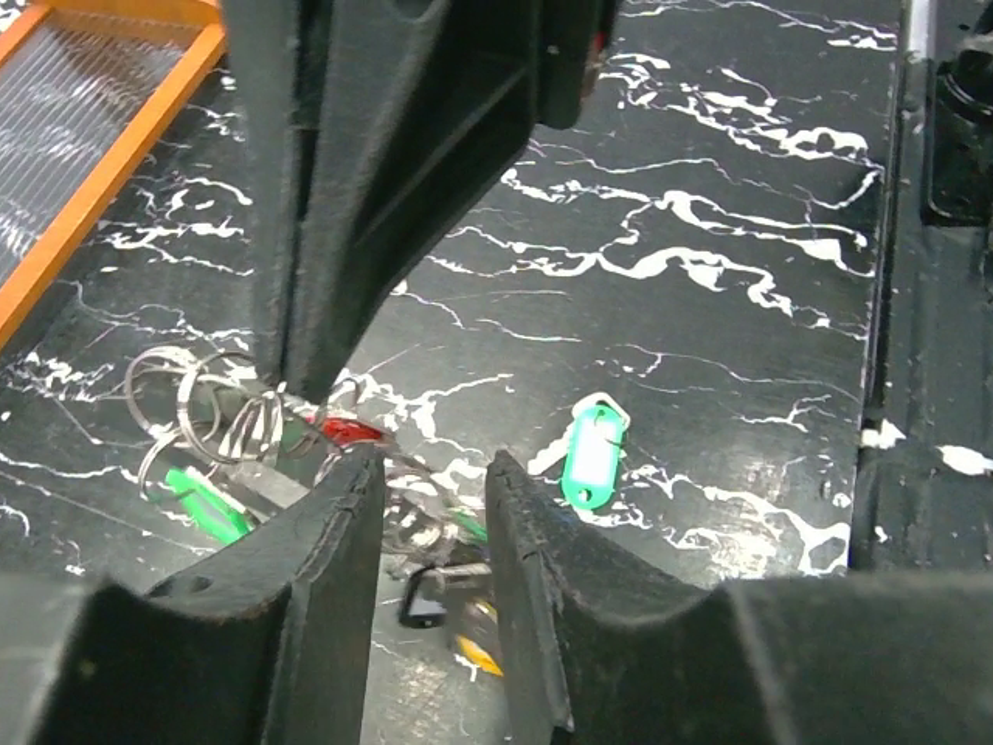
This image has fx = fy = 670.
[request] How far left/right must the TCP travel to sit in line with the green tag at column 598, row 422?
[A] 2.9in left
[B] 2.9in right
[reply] B
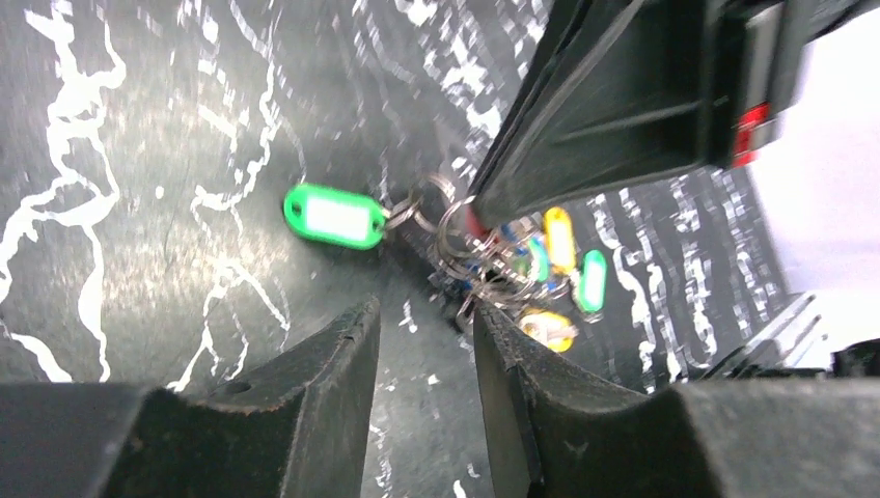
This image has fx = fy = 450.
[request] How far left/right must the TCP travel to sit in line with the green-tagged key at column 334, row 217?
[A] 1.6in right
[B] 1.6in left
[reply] B
